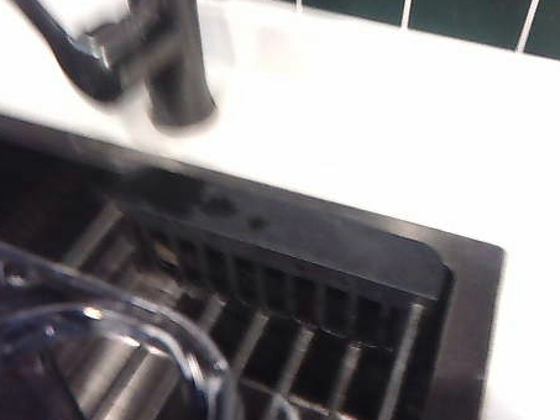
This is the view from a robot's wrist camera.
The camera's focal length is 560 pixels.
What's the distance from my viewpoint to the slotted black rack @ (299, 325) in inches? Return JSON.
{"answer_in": 14.3}
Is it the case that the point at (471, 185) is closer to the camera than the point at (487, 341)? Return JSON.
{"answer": false}
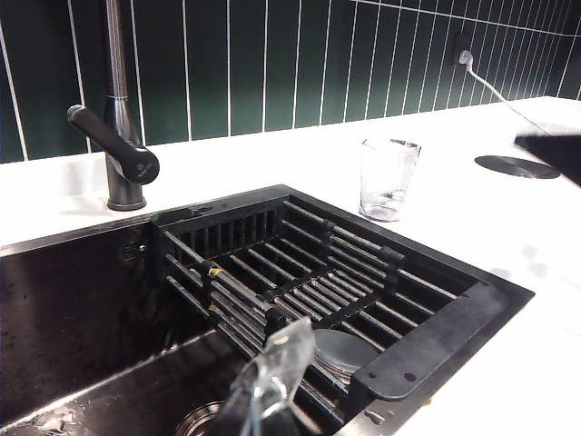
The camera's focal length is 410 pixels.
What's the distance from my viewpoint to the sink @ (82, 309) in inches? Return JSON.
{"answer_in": 19.0}
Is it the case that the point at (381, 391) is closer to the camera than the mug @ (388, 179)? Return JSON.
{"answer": true}
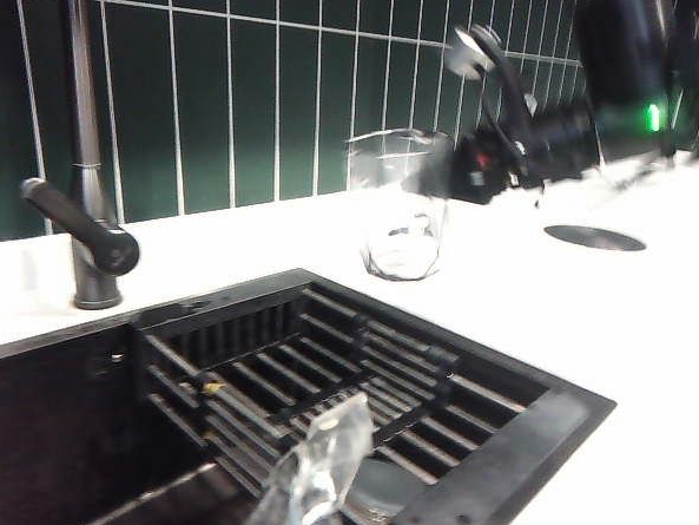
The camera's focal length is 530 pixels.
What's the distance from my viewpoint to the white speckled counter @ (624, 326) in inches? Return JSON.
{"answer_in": 23.2}
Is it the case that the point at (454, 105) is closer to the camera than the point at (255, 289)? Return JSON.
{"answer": false}
